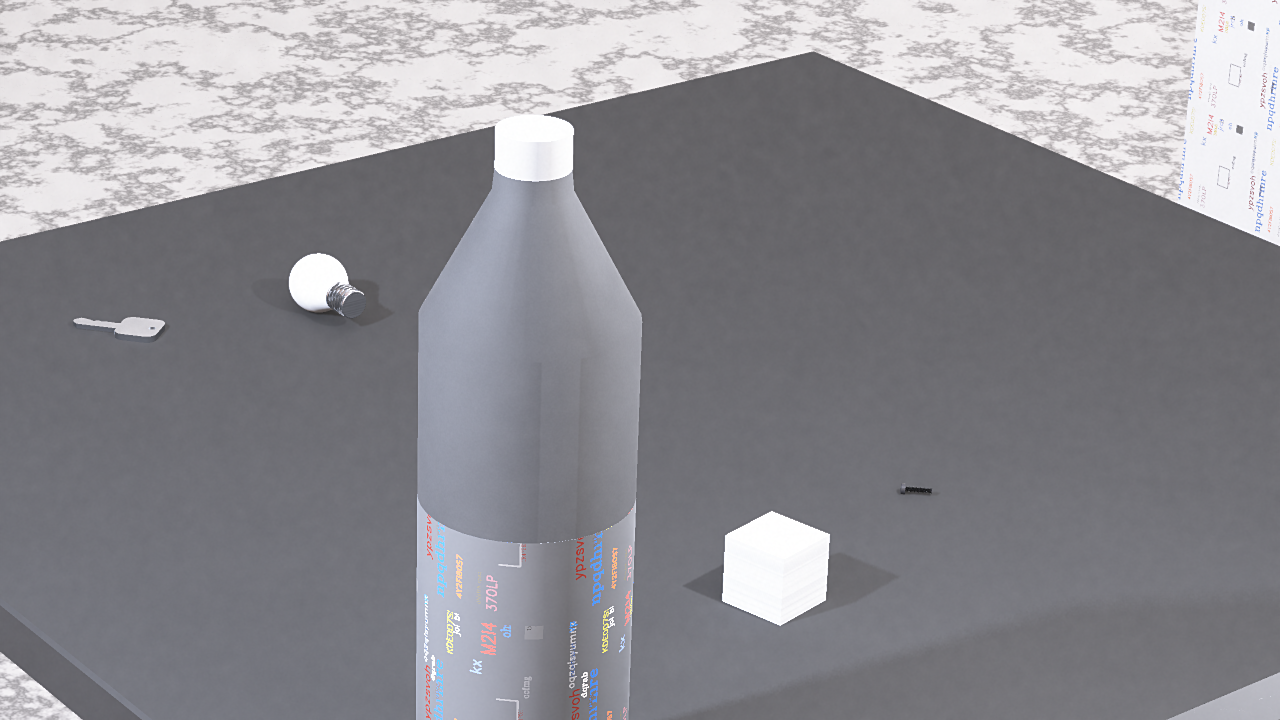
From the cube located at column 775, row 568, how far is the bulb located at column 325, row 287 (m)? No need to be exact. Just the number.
0.4
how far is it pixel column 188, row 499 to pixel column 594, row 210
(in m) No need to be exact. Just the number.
0.5
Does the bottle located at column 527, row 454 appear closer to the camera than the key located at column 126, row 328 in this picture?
yes
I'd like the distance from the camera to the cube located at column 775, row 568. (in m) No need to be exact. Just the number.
1.6
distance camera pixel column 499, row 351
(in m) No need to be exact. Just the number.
1.3
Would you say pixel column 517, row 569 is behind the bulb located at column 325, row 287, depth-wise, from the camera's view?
no
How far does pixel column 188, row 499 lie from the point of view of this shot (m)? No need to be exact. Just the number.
1.7
